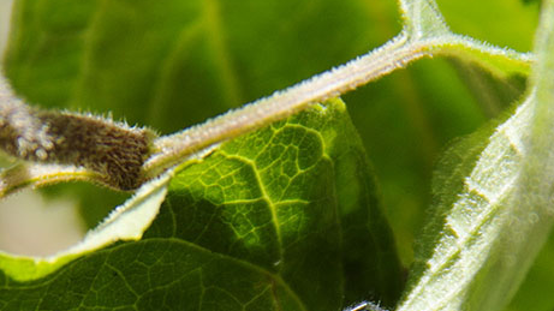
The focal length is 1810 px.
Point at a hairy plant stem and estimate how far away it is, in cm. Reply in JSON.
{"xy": [286, 103], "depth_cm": 8.5}
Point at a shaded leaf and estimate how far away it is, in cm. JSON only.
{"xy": [478, 210], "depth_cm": 7.9}
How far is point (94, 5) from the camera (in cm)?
11.5
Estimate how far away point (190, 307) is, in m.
0.088
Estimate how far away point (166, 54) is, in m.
0.117
